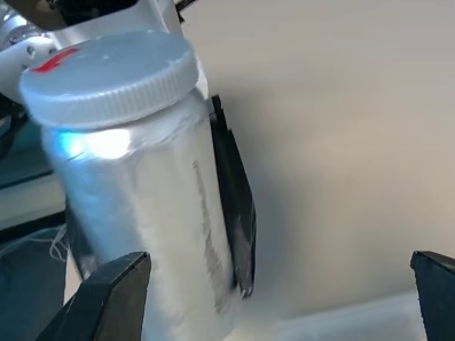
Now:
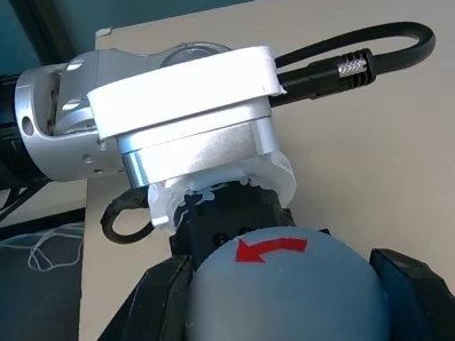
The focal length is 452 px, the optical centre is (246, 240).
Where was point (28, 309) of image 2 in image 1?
[52, 296]
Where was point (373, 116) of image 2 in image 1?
[336, 62]
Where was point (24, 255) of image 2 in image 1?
[46, 247]
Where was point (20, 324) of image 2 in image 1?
[45, 310]
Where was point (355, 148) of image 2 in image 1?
[318, 90]
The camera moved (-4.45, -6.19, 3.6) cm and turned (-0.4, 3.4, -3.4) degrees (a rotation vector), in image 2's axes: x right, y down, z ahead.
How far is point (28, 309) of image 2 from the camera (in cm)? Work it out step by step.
Same point in image 1: (52, 296)
Lens distortion: small
Without the rotation = (52, 296) rotated by (0.4, -3.4, 3.4) degrees = (17, 282)
Parallax in y = 282 - 309 = -27 px
Pixels from centre = 282 - 240 = 42 px
Depth = (focal length · move down - pixels from centre · move ahead) / parallax = (452 · (-6.19) - 42 · 3.6) / (-27) = (-2797.88 - 151.2) / (-27) = -2949.08 / (-27) = 109.2 cm
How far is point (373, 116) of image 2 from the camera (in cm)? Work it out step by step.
Same point in image 1: (336, 62)
Lens distortion: small
Without the rotation = (336, 62) rotated by (0.4, -3.4, 3.4) degrees = (319, 65)
Parallax in x = 319 - 373 = -54 px
Pixels from centre = 319 - 246 = 73 px
Depth = (focal length · move right - pixels from centre · move ahead) / parallax = (452 · (-4.45) - 73 · 3.6) / (-54) = (-2011.4 - 262.8) / (-54) = -2274.2 / (-54) = 42.1 cm
